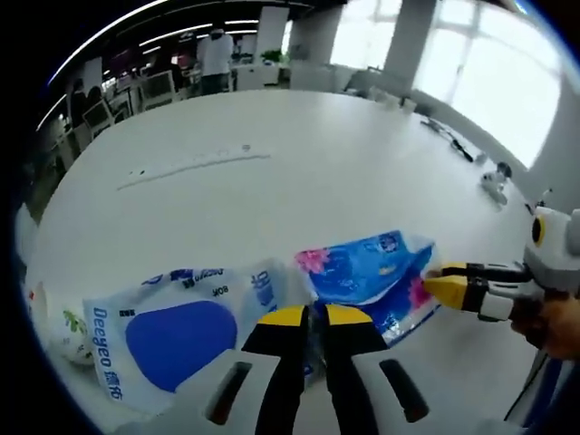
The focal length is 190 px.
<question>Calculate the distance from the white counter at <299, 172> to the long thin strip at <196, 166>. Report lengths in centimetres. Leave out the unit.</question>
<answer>16.6</answer>
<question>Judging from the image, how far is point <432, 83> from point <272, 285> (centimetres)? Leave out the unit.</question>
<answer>264.7</answer>
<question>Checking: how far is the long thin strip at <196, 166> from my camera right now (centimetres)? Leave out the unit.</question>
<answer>25.6</answer>
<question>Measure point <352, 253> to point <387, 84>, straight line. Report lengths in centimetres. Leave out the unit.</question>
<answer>232.3</answer>
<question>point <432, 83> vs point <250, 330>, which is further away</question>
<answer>point <432, 83></answer>
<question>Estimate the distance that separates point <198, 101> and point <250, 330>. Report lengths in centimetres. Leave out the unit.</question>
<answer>75.6</answer>
